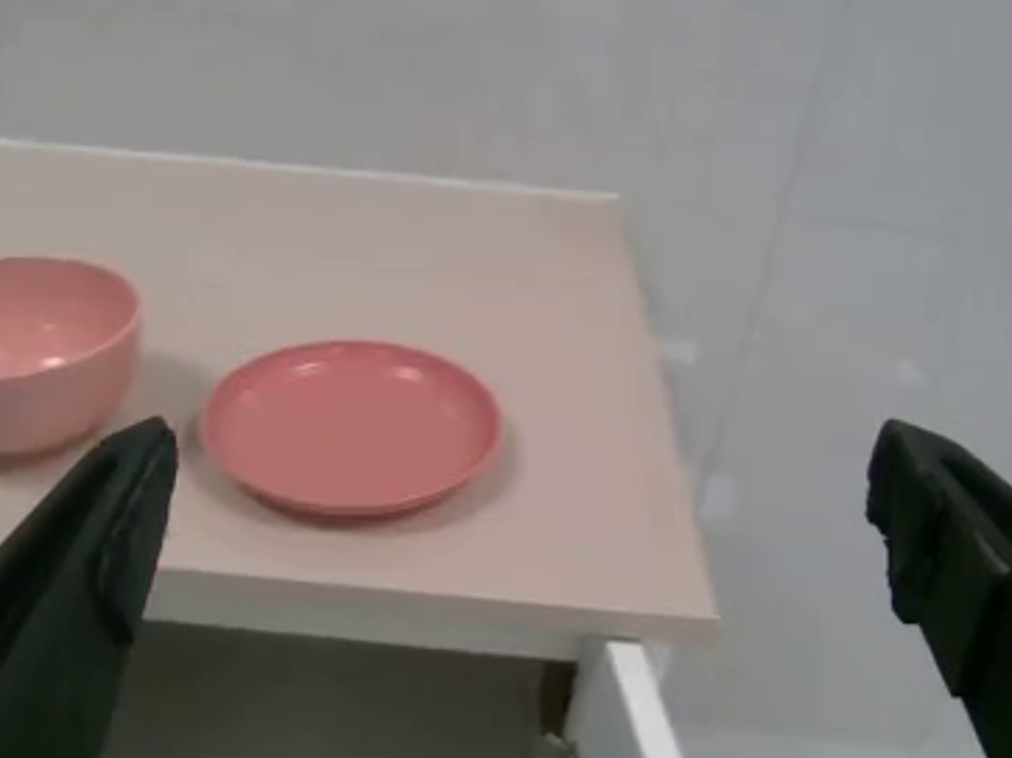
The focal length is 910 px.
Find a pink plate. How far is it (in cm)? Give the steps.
Location: (348, 423)
Edge pixels: (202, 427), (499, 427)
Size in pixels = 499 - 202 = 297 px
Actual size ≈ 16.6 cm
Depth = focal length * actual size / size in pixels = 910 * 16.6 / 297 = 50.9 cm
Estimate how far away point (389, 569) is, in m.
0.443
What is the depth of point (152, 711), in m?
0.792
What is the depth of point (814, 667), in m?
1.329
